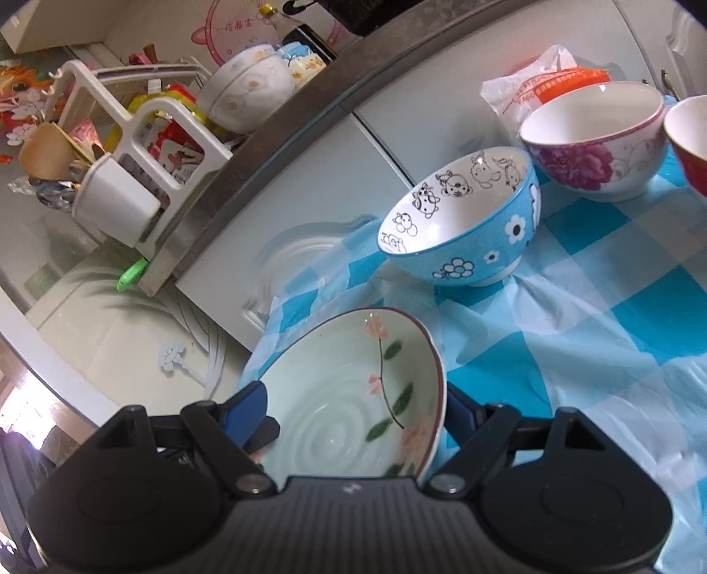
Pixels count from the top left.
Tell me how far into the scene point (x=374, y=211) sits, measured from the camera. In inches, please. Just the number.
14.7

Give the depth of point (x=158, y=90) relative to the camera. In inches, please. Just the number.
12.0

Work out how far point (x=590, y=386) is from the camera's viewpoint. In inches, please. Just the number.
4.3

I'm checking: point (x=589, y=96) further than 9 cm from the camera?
yes

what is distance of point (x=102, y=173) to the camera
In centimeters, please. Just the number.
30.7

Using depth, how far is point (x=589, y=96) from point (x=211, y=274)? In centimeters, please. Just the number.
49.8

